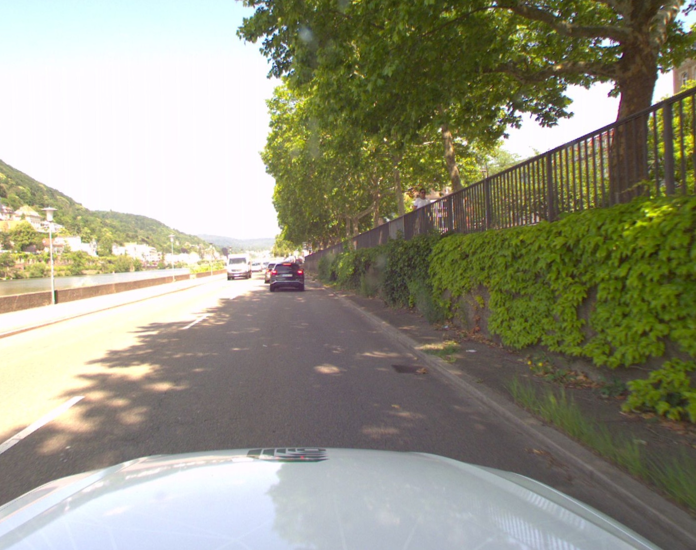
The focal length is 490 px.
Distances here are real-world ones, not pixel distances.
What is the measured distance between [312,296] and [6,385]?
621 inches

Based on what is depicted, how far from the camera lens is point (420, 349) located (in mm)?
8006

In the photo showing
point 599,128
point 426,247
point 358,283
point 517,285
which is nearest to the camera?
point 599,128

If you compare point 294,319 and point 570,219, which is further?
point 294,319

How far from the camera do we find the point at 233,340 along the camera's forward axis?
31.0 feet

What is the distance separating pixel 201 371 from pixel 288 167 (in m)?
31.4

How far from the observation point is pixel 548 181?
6843 millimetres

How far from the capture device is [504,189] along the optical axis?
8.21 metres

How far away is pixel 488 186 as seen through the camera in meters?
8.78

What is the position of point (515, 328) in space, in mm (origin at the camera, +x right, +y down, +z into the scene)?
(2264, 726, 7186)

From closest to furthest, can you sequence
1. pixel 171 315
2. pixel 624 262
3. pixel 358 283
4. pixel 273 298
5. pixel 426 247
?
pixel 624 262, pixel 426 247, pixel 171 315, pixel 273 298, pixel 358 283

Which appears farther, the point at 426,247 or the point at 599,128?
the point at 426,247

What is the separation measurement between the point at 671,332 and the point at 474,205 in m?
5.12

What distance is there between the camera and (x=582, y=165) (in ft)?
20.1

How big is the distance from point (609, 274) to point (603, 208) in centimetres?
69

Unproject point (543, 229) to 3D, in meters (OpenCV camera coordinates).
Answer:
(2.28, -0.54, 6.23)

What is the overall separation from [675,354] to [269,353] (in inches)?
214

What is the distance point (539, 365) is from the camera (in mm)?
6197

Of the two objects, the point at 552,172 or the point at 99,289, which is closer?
the point at 552,172

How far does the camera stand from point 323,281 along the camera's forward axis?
30.6 meters

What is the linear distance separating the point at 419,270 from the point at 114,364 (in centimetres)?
721

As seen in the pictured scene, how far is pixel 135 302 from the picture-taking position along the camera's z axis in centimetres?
2055

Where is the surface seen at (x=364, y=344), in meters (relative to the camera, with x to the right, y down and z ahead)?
(0.23, 1.27, 9.24)
